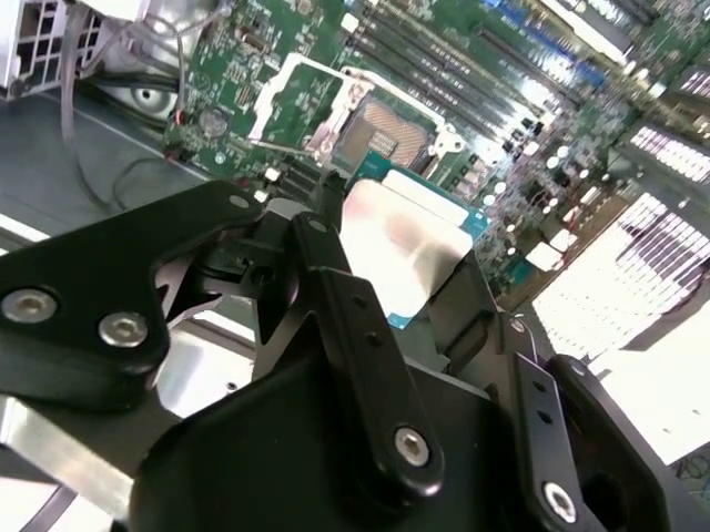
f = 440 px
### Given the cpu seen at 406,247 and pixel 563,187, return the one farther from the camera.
The more distant is pixel 563,187.

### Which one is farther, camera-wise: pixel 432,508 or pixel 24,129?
The more distant is pixel 24,129.

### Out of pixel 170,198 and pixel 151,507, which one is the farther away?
I'd go with pixel 170,198.

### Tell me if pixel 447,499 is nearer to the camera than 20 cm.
Yes

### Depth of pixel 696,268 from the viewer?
Around 23.1 cm.

